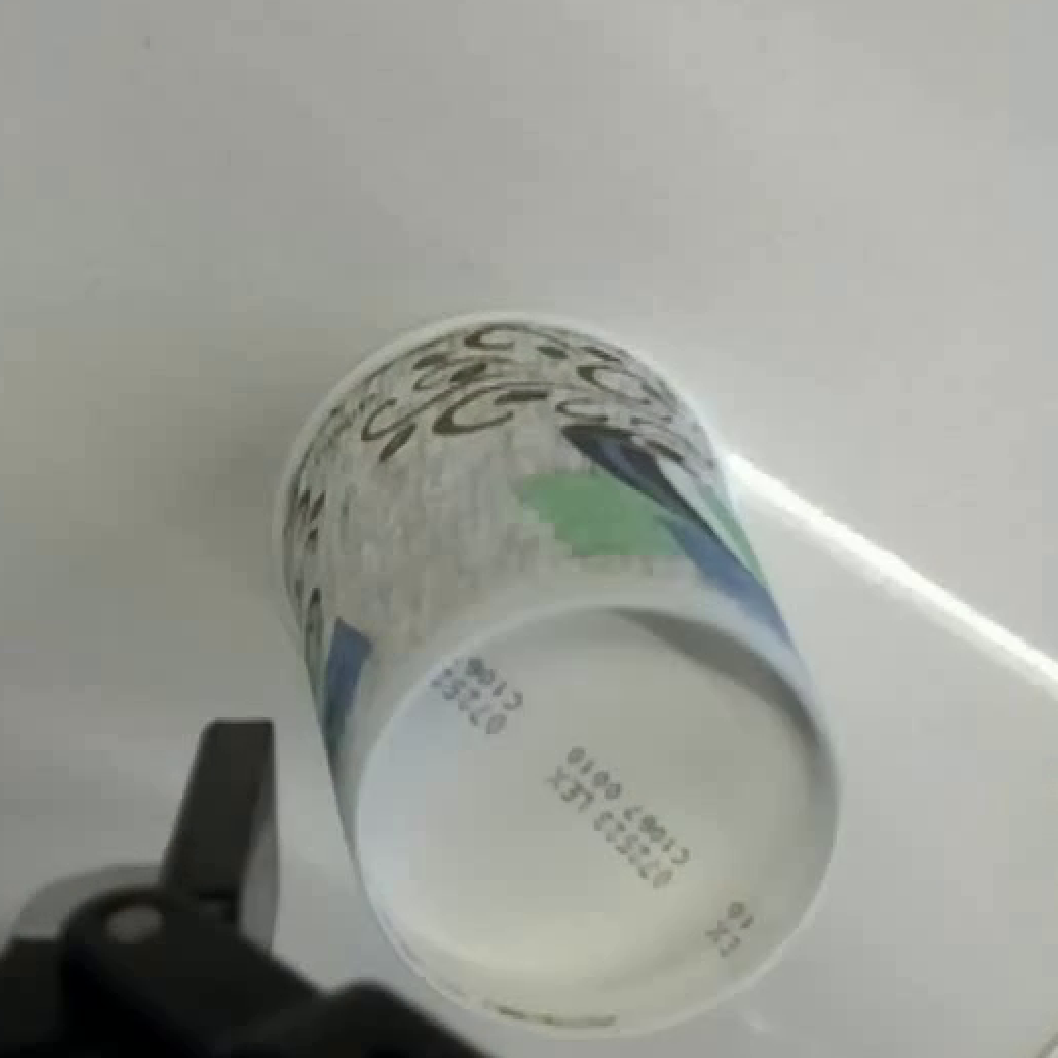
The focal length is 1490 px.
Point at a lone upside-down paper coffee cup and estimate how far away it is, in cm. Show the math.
Position in the image: (574, 734)
Edge pixels: (328, 757), (773, 595)
Apparent size = sqrt((773 - 328)^2 + (757 - 595)^2) = 474 px
Real size: about 5.9 cm
Depth = focal length * real size / apparent size = 1490 * 5.9 / 474 = 18.5 cm
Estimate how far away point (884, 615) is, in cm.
29.4
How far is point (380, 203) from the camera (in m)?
0.265
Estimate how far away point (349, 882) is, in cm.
31.6
